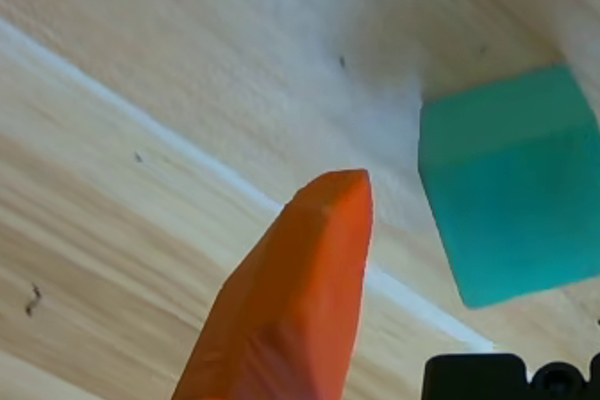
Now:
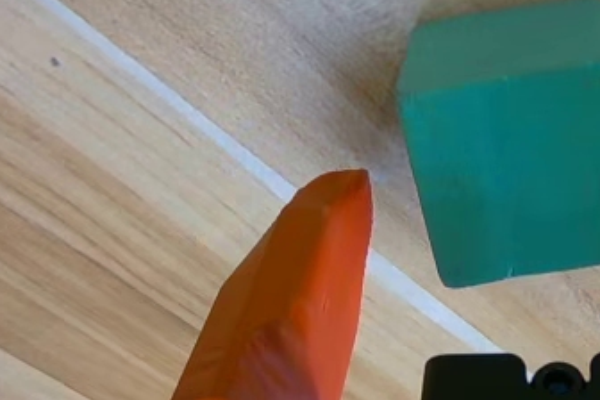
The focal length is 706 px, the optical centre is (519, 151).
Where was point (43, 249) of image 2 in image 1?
[133, 310]
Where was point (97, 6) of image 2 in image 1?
[171, 112]
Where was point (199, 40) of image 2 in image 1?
[252, 131]
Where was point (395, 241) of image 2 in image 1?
[421, 276]
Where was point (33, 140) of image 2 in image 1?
[122, 222]
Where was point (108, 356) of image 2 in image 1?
hidden
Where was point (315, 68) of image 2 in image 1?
[346, 144]
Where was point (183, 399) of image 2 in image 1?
on the gripper
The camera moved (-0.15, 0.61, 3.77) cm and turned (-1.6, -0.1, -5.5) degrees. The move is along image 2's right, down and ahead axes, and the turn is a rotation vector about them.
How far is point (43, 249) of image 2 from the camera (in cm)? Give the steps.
In image 1: (133, 310)
Lens distortion: too large to triangulate
Estimated depth ≈ 16.9 cm
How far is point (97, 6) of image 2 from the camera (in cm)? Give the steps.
In image 1: (171, 112)
Lens distortion: too large to triangulate
Estimated depth ≈ 14.4 cm
